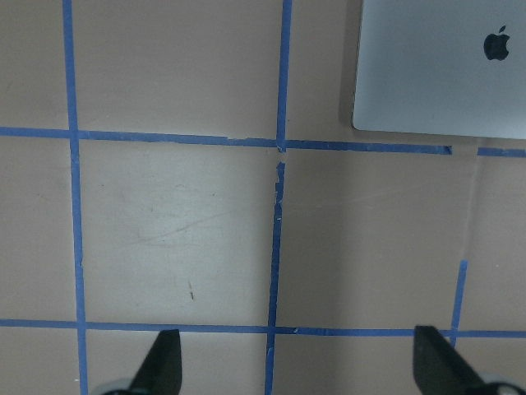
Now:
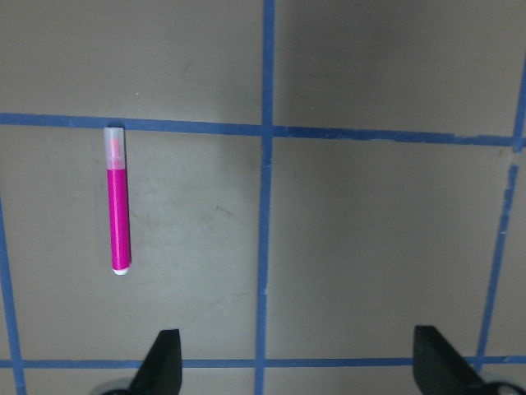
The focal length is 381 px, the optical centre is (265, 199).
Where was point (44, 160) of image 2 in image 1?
out of view
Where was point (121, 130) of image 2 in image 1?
out of view
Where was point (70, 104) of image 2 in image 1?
out of view
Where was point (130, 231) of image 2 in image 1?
out of view
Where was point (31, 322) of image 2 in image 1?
out of view
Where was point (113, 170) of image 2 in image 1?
out of view
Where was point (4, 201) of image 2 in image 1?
out of view
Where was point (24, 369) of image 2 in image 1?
out of view
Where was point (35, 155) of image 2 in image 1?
out of view
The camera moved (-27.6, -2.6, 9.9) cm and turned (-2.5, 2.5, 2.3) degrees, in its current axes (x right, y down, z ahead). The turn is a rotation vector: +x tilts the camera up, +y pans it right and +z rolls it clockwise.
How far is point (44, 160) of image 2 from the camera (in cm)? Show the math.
Match in image 1: out of view, so can't triangulate
Estimated depth ≈ 33.0 cm
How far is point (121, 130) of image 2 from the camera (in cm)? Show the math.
Match in image 1: out of view, so can't triangulate
Estimated depth ≈ 32.6 cm
